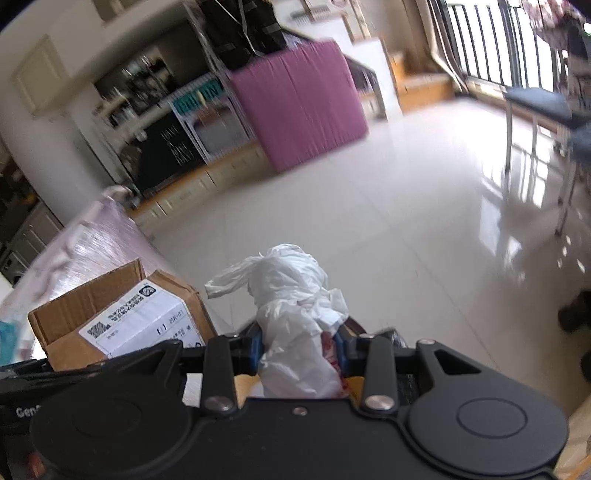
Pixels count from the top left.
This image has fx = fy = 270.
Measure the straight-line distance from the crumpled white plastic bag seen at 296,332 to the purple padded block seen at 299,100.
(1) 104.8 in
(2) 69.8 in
2
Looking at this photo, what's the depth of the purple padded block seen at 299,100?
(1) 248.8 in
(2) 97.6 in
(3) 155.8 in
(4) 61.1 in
4
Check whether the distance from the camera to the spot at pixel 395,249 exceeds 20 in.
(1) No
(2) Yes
2
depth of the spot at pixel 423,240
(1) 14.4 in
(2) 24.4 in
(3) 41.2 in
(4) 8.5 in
3
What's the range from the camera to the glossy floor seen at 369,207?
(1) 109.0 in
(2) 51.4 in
2
